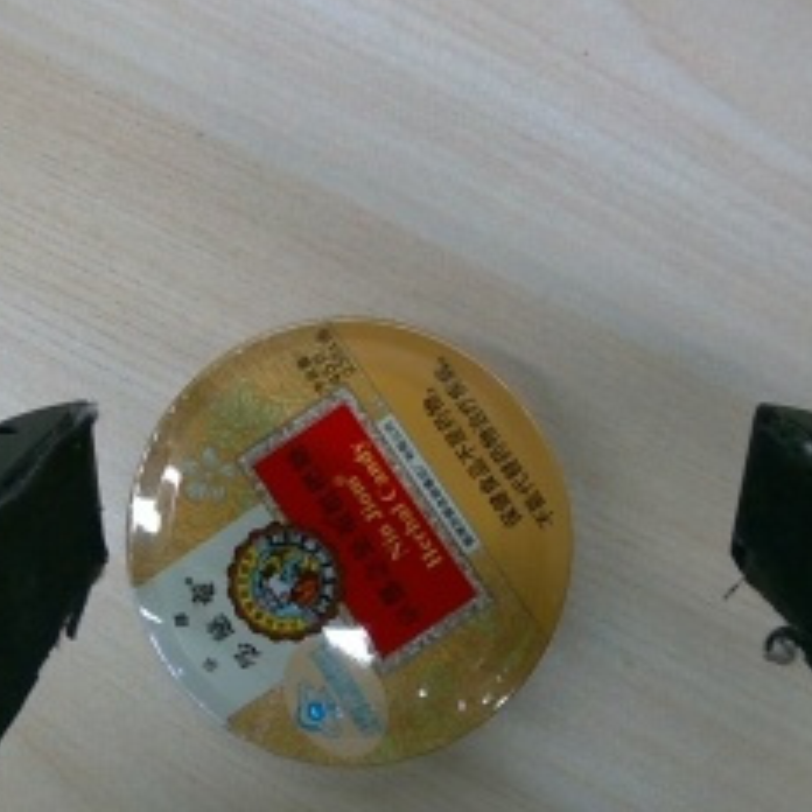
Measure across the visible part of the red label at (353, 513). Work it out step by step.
Actual size ~ 3.8 cm
Opposite edges: (297, 432), (432, 628)
Size in the image = sqrt((432 - 297)**2 + (628 - 432)**2) = 238 px
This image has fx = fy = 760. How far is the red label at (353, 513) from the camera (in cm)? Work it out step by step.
Depth = focal length * actual size / size in the image = 760 * 3.8 / 238 = 12.1 cm
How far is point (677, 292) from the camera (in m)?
0.142
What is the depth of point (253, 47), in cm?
14.9
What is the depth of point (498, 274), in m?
0.144
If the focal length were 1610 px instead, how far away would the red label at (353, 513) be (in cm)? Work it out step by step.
Depth = focal length * actual size / size in the image = 1610 * 3.8 / 238 = 25.7 cm
